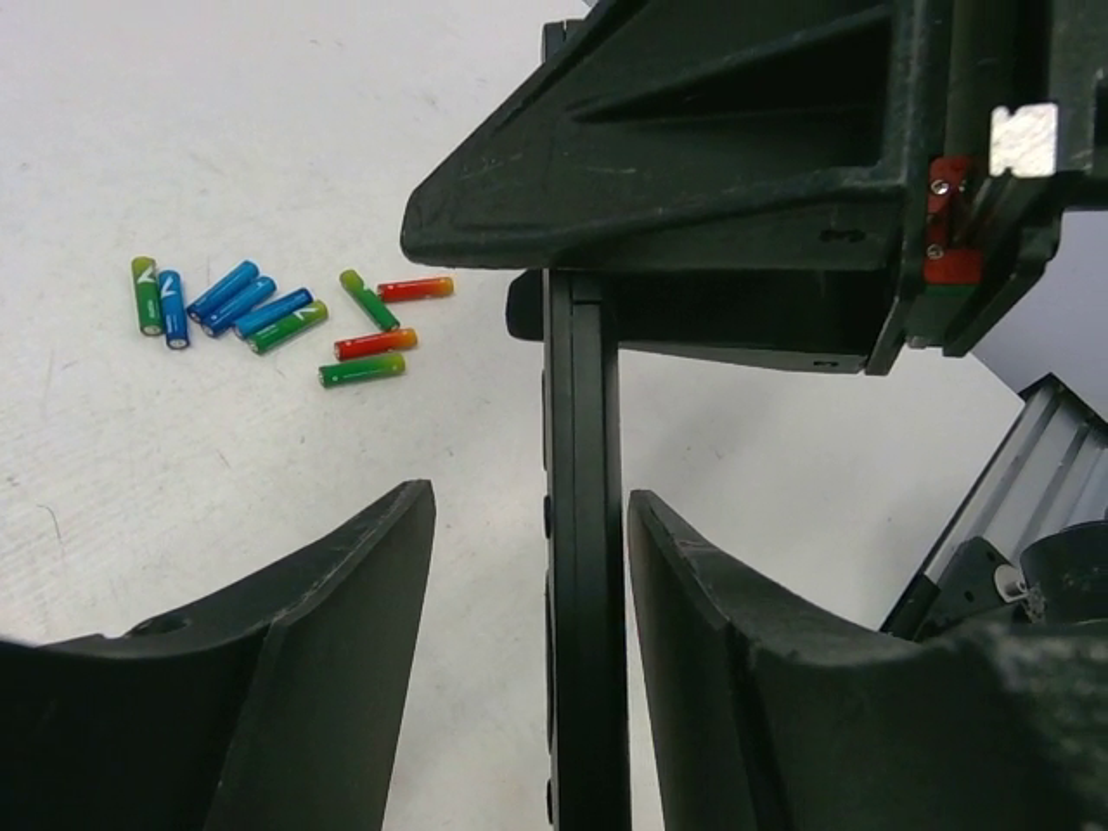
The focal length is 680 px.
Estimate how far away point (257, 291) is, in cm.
34.9
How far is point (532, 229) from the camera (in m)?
0.11
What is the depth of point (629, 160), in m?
0.10
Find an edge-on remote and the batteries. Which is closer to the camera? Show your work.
Edge-on remote: at (584, 573), depth ~ 10.6 cm
Batteries: at (279, 312), depth ~ 34.7 cm
Depths: 10.6 < 34.7
Answer: edge-on remote
